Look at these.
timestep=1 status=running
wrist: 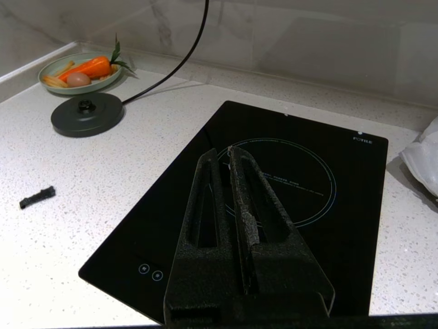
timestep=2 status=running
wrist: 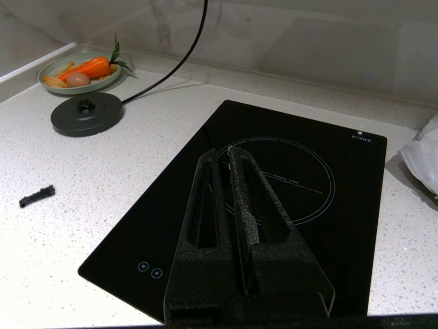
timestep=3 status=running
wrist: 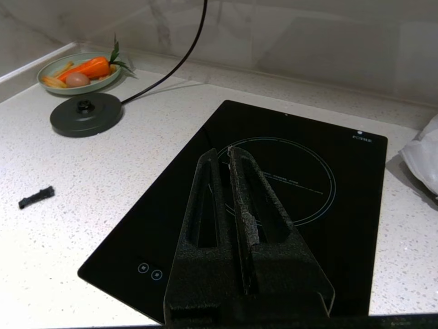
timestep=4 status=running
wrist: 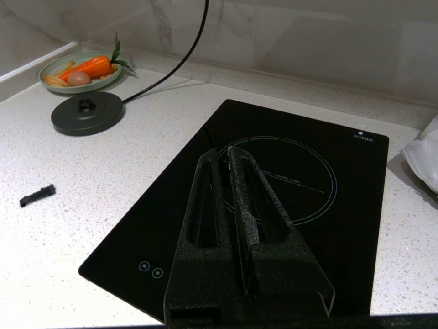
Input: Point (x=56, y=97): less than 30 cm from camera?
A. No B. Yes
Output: A
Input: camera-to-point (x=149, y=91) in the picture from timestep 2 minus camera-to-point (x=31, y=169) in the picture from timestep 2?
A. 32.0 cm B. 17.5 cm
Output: B
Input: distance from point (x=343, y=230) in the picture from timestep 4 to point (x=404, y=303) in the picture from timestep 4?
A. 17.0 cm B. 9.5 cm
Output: B
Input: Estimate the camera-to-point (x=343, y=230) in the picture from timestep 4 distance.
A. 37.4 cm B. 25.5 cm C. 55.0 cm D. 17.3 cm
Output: A
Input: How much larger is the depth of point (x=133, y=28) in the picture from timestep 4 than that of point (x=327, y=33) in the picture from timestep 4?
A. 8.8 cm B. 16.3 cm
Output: B
